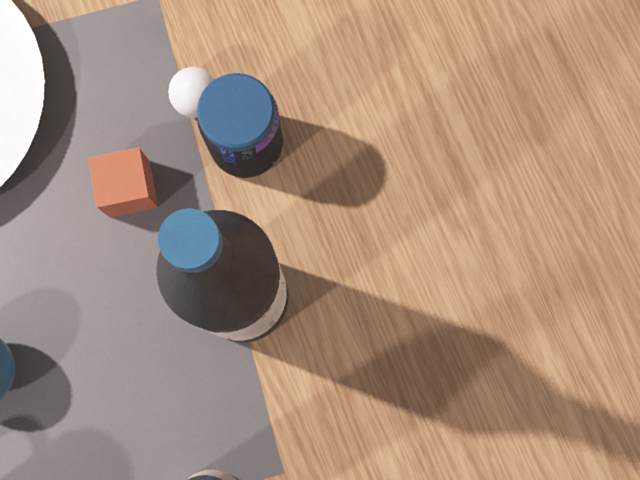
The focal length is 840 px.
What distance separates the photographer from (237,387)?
69.7cm

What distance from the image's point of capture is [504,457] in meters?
0.69

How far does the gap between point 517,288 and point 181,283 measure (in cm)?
33.7

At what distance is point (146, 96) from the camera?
0.74 meters

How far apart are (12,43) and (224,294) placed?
382 mm

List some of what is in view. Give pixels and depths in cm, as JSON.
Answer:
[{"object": "block", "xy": [123, 182], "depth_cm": 68.2}, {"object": "jar", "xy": [240, 125], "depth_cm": 63.7}]

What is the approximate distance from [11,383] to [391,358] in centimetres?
30.9

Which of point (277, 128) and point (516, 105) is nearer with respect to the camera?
point (277, 128)

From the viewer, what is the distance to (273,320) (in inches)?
25.12

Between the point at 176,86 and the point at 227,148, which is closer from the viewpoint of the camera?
the point at 227,148

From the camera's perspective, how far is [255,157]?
2.182ft

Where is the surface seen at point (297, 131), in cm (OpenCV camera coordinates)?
(-2.0, -9.5, 73.4)

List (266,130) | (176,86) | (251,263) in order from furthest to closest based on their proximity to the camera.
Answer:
(176,86)
(266,130)
(251,263)

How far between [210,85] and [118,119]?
0.434 ft

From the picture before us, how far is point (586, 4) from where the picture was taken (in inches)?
29.65

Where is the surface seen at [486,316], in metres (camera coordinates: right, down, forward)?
(0.141, 0.065, 0.707)

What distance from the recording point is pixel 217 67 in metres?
0.74

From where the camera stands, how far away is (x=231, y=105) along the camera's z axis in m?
0.64
